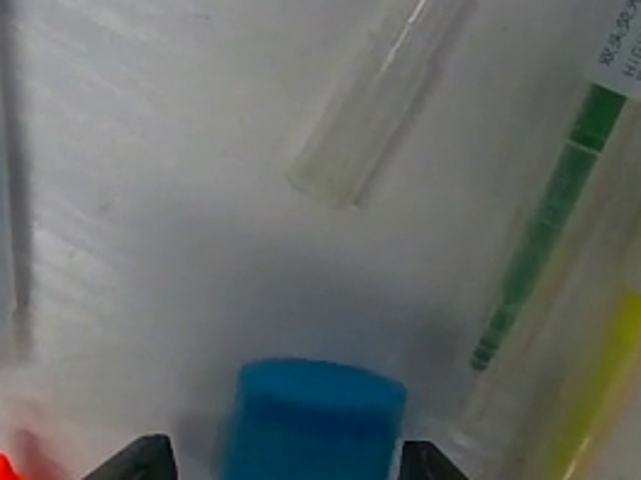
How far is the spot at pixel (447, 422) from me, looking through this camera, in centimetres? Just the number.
15.2
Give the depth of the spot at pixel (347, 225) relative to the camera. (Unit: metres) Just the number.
0.142
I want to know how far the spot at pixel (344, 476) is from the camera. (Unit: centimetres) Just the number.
14.0
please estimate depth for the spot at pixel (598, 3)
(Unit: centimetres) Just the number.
13.2
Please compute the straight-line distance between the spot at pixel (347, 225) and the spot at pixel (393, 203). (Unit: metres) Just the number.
0.007
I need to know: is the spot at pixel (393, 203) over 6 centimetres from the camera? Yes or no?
yes
